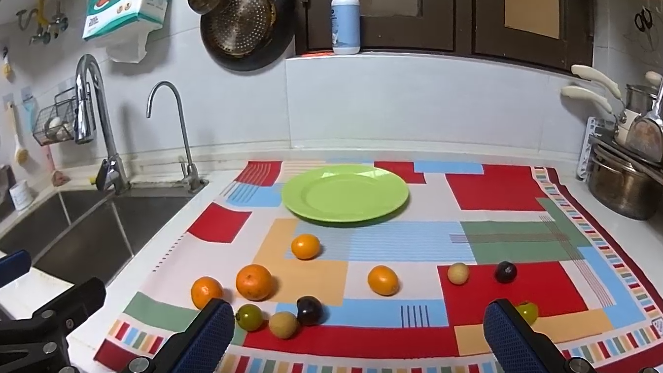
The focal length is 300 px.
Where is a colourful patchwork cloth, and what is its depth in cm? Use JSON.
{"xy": [404, 361], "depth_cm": 25.0}
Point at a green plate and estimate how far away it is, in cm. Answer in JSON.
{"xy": [339, 192], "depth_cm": 54.6}
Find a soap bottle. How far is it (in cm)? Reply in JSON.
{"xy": [344, 16], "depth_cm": 52.4}
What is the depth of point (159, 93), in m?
0.61
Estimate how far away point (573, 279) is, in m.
0.33
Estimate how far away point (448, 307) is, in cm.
30.8
